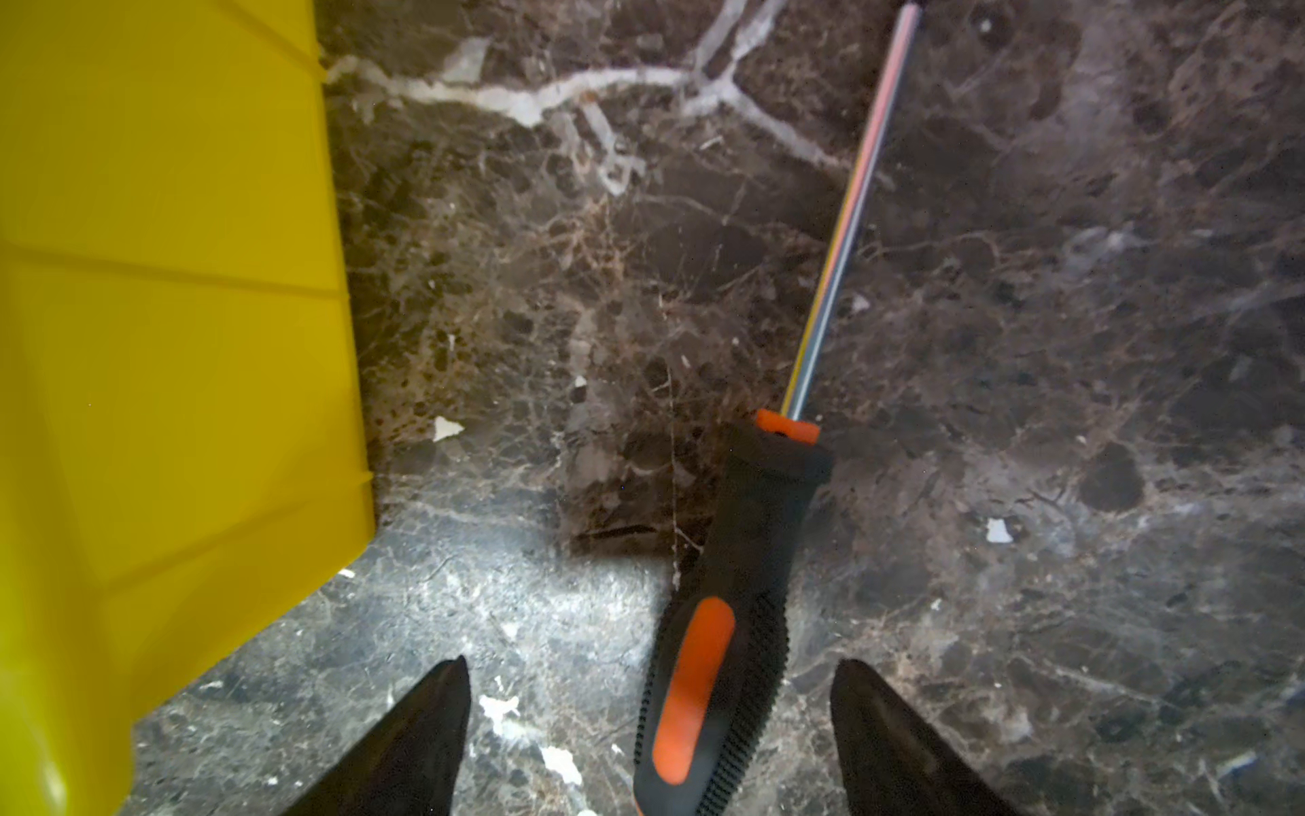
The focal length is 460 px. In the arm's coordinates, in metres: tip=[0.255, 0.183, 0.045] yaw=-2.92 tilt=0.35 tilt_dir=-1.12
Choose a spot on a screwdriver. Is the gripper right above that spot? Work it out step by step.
Screwdriver: pixel (735, 600)
Going straight down, the gripper lands at: (652, 597)
Gap right in the picture: about 0.020 m
Gap up in the picture: about 0.012 m
Picture right, in the arm's axes = (cos(yaw), sin(yaw)) = (cos(-2.92), sin(-2.92)) = (-0.976, -0.220)
Picture up, in the arm's axes = (-sin(yaw), cos(yaw)) = (0.220, -0.976)
Move = gap right * picture right + gap up * picture up = 0.020 * (-0.976, -0.220) + 0.012 * (0.220, -0.976) = (-0.017, -0.016) m
Target = tip + move = (0.255, 0.183) + (-0.017, -0.016) = (0.238, 0.167) m
Distance to move = sqrt((-0.017)^2 + (-0.016)^2) = 0.023 m
Lined up (within 0.02 m)? 0.023 >= 0.02, so no
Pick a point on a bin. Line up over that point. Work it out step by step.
Bin: pixel (178, 355)
Going straight down, the gripper lands at: (652, 597)
Gap right in the picture: about -0.071 m
Gap up in the picture: about 0.062 m
Picture right, in the arm's axes = (cos(yaw), sin(yaw)) = (cos(-2.92), sin(-2.92)) = (-0.976, -0.220)
Picture up, in the arm's axes = (-sin(yaw), cos(yaw)) = (0.220, -0.976)
Move = gap right * picture right + gap up * picture up = -0.071 * (-0.976, -0.220) + 0.062 * (0.220, -0.976) = (0.083, -0.045) m
Target = tip + move = (0.255, 0.183) + (0.083, -0.045) = (0.338, 0.138) m
Distance to move = sqrt(0.083^2 + (-0.045)^2) = 0.094 m
Lined up to begin with (within 0.02 m)? 0.094 >= 0.02, so no
